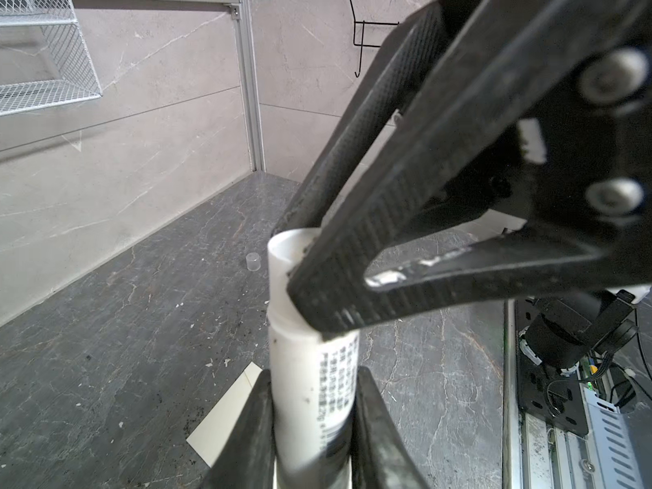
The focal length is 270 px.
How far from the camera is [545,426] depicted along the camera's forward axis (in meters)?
0.359

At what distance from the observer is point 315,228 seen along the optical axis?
8.0 cm

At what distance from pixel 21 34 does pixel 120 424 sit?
52.5 cm

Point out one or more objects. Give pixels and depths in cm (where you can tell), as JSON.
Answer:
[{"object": "white glue stick", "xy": [307, 406], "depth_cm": 7.1}, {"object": "small clear cap", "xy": [252, 261]}]

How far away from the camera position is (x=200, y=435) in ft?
1.082

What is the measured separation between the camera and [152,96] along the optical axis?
0.548 m

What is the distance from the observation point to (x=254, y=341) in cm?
42.2

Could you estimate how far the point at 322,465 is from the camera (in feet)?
0.259

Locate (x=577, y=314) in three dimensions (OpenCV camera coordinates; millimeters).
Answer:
(291, 75, 333)

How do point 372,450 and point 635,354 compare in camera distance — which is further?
point 635,354

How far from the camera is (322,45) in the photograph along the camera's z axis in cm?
63.1

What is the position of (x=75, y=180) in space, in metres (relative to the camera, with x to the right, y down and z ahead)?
(-0.457, -0.110, 0.472)

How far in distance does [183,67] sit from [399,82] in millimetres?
699

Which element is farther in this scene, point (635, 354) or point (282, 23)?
point (282, 23)

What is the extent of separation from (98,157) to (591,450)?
2.771 feet

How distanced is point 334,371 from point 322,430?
18 mm

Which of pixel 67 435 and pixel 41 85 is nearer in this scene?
pixel 67 435

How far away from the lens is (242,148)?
827 mm
